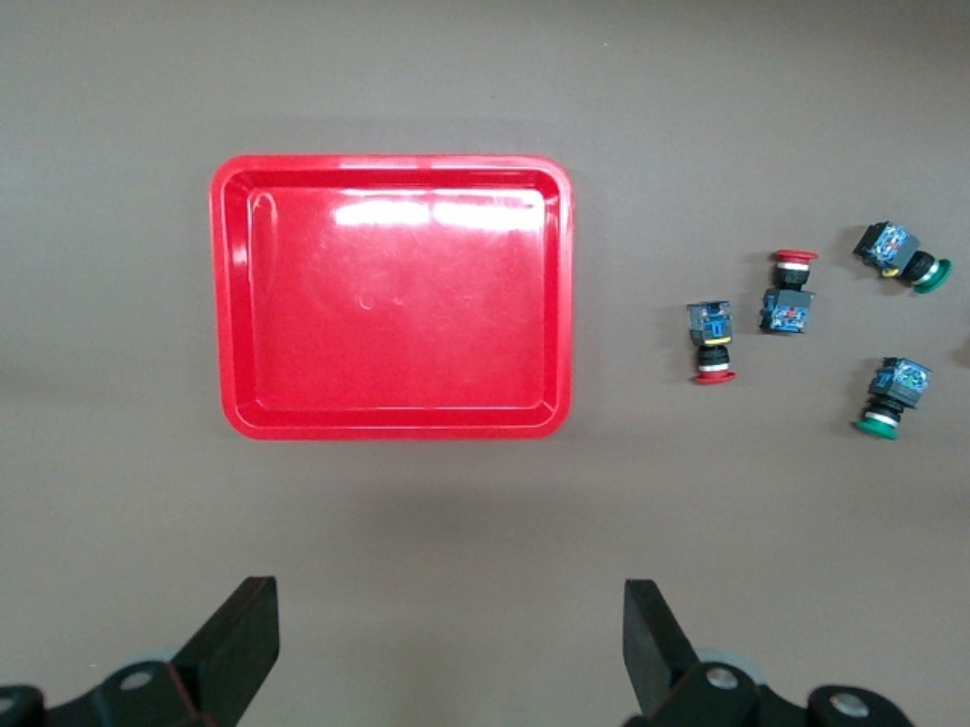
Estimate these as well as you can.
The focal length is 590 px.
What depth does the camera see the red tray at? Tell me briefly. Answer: It's about 57.4 centimeters away.
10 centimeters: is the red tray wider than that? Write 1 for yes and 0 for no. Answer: 1
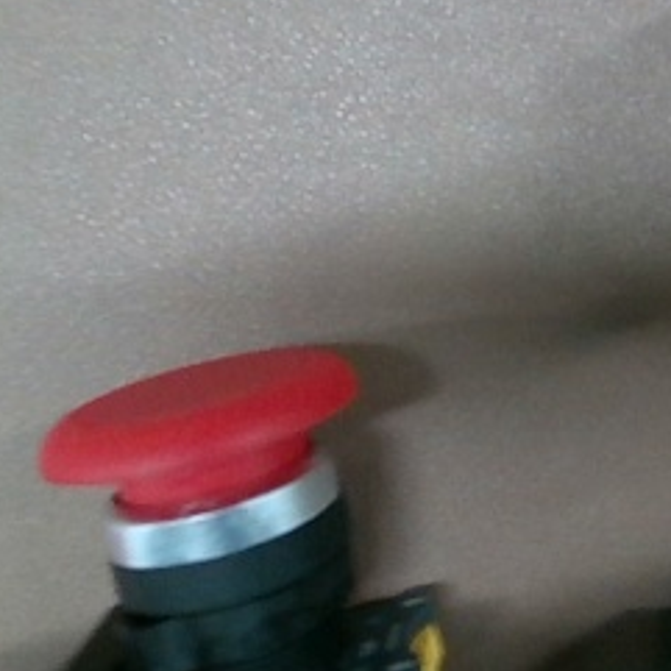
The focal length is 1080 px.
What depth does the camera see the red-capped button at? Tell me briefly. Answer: It's about 12.7 centimeters away.
